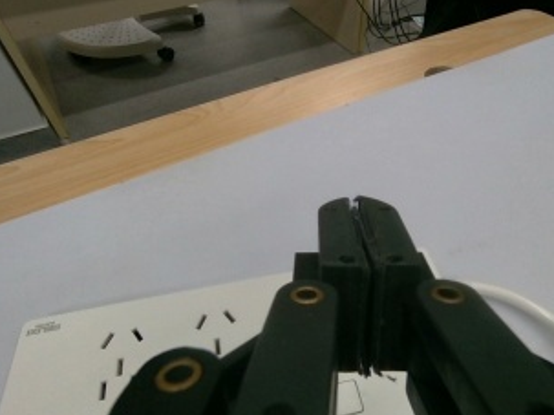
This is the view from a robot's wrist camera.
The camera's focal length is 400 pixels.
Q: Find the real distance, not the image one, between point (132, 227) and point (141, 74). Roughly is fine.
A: 1.50m
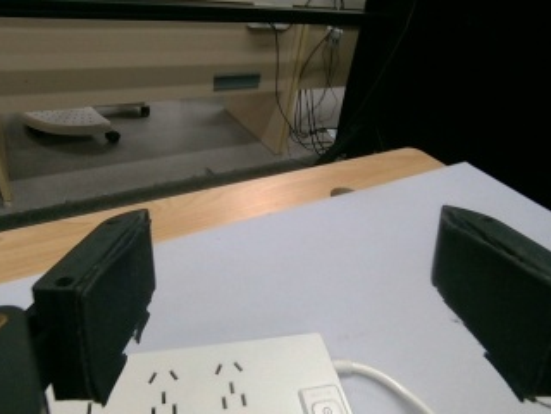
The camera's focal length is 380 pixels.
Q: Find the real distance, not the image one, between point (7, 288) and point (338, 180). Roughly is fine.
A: 0.43m
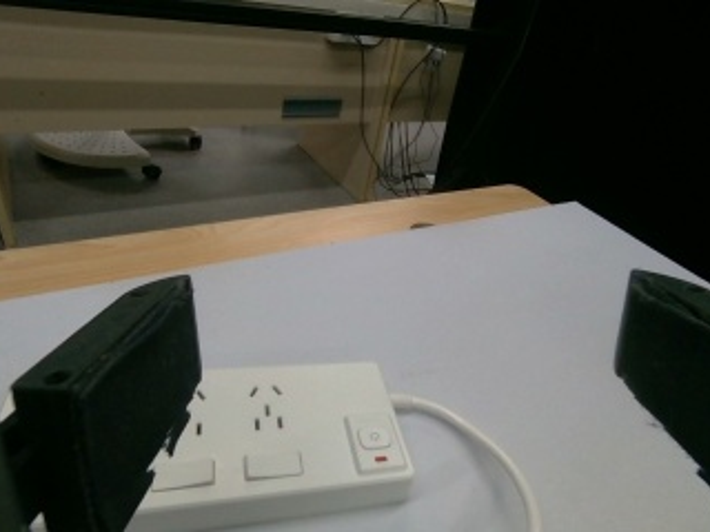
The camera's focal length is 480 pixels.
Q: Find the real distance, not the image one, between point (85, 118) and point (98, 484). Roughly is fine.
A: 1.43m
